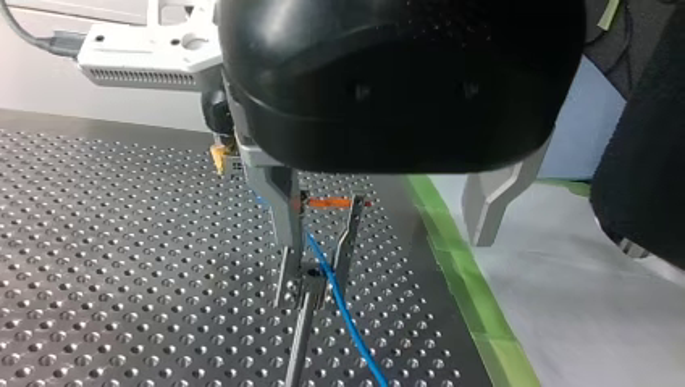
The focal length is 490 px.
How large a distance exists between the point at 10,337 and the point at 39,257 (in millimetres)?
87

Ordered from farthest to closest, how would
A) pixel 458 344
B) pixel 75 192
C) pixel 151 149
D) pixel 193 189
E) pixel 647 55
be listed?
pixel 647 55 > pixel 151 149 > pixel 193 189 > pixel 75 192 > pixel 458 344

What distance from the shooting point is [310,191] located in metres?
0.57

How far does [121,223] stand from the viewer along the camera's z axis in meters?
0.44

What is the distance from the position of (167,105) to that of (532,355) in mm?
582

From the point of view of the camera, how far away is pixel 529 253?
1.811ft

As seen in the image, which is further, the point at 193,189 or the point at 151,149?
the point at 151,149

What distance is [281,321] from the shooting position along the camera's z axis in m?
0.37

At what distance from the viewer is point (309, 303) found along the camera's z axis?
0.748 ft

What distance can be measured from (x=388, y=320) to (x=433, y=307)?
50mm

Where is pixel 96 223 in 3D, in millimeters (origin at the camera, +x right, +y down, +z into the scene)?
(-221, 13, 432)

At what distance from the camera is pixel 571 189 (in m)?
0.76

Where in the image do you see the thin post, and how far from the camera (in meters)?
[298,342], 0.242 meters

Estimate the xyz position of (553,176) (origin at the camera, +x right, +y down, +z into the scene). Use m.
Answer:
(0.333, -0.052, 0.798)

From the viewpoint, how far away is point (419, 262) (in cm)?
47.9

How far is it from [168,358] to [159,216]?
0.584 feet

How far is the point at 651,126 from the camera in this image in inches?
25.38

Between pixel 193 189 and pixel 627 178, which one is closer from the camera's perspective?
pixel 193 189
